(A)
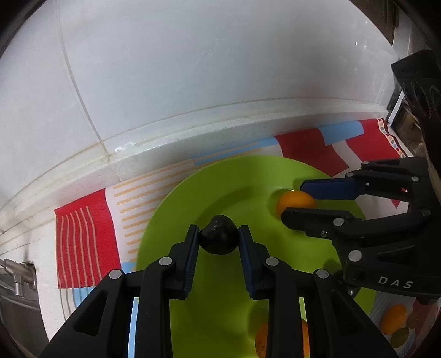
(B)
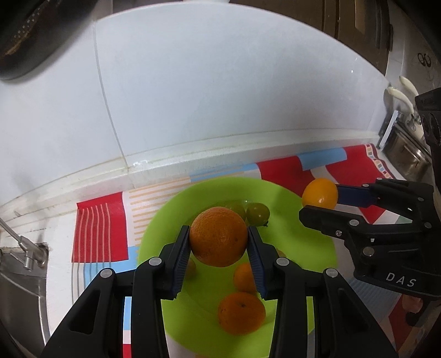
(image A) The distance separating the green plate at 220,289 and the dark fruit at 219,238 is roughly 5 cm.
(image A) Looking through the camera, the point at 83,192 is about 14 cm away.
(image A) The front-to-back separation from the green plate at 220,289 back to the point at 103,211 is 3 cm.
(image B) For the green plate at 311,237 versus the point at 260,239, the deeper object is the green plate at 311,237.
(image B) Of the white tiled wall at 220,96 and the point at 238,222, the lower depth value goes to the point at 238,222.
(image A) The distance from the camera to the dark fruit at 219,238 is 10 cm.
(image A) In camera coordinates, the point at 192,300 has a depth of 10 cm.
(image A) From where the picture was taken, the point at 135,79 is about 11 cm away.
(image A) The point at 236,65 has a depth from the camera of 13 cm.
